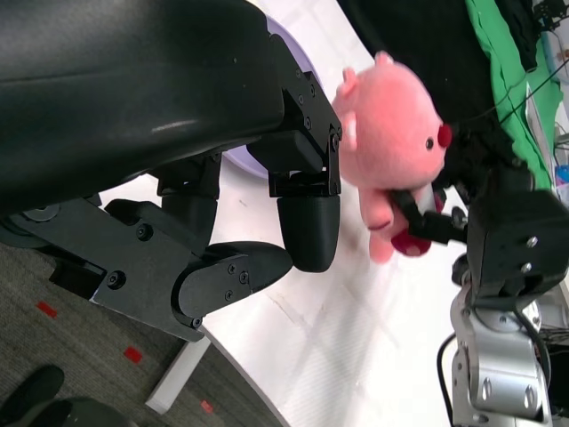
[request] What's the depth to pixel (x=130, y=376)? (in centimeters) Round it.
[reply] 90 cm.
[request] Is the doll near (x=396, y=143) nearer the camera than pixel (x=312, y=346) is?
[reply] Yep.
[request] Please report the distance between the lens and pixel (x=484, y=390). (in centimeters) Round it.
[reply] 26 cm.
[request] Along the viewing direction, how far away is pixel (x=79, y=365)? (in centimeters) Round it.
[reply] 83 cm.
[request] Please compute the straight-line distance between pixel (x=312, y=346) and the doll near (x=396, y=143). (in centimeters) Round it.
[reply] 24 cm.
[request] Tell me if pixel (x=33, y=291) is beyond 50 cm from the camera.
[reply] Yep.
